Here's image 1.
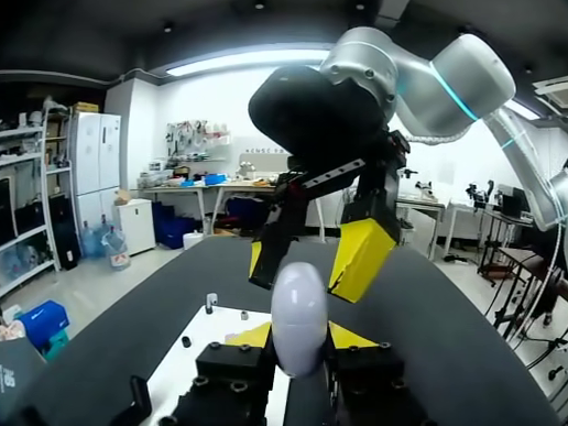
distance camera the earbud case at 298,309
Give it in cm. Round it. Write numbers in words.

Eight centimetres.

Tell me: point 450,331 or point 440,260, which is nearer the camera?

Point 450,331.

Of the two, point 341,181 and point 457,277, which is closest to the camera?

Point 341,181.

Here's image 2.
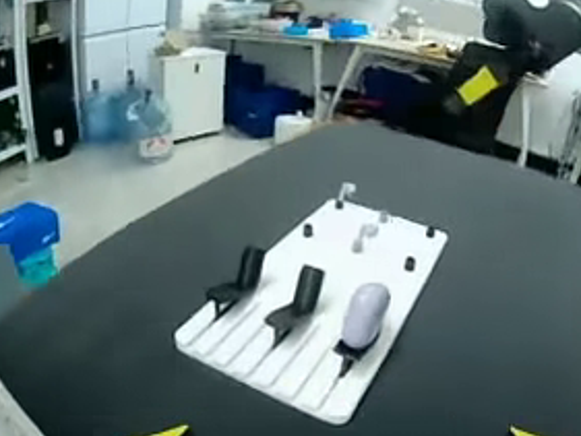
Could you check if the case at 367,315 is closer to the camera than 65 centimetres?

Yes.

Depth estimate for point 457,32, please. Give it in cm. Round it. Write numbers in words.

Two hundred eighty-one centimetres.

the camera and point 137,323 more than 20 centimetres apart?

Yes.

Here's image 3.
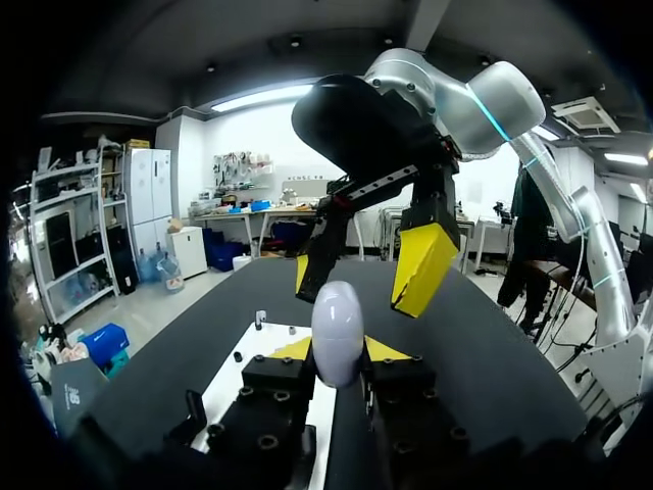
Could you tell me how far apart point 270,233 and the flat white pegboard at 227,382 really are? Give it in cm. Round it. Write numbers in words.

Two hundred eighty-three centimetres.

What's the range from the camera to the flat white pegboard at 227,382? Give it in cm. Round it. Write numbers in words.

Twenty-one centimetres.

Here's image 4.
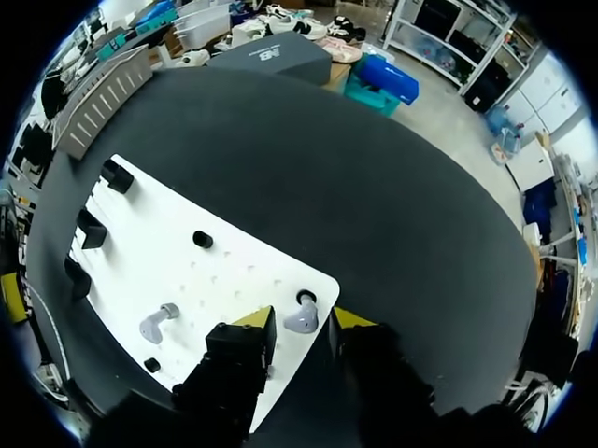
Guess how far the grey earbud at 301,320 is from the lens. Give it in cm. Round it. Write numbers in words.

Nine centimetres.

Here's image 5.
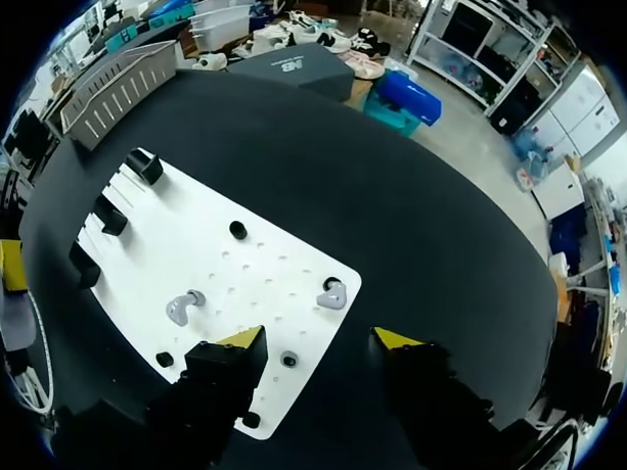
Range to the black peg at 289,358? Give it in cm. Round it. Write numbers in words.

Twelve centimetres.

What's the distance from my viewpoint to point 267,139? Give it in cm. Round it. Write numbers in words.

Twenty-one centimetres.

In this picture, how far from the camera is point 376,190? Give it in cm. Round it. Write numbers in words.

Nineteen centimetres.

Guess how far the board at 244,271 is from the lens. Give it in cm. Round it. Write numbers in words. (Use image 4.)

Thirteen centimetres.

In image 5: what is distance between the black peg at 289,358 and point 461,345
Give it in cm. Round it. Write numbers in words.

Sixteen centimetres.

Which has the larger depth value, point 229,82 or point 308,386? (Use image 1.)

Point 229,82.

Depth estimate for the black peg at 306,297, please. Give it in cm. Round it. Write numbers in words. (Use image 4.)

Eleven centimetres.

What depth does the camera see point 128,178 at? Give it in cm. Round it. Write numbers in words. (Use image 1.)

Two hundred ninety centimetres.

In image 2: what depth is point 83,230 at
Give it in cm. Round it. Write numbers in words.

Two hundred three centimetres.

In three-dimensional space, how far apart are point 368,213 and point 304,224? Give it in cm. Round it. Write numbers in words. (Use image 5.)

Six centimetres.

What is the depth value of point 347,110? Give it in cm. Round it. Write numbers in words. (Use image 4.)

Eighteen centimetres.

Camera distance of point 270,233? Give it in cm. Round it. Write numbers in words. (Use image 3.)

Two hundred eighty-seven centimetres.

